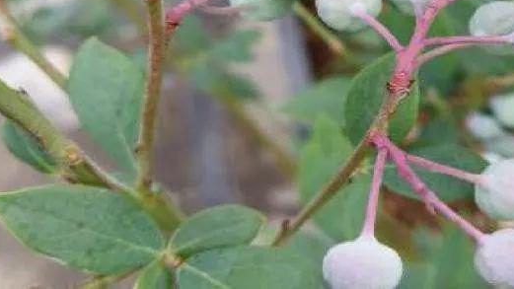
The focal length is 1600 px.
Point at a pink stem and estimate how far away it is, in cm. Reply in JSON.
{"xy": [423, 187], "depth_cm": 22.7}
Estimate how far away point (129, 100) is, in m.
0.281
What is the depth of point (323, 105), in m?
0.361
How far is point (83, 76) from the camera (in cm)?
27.8
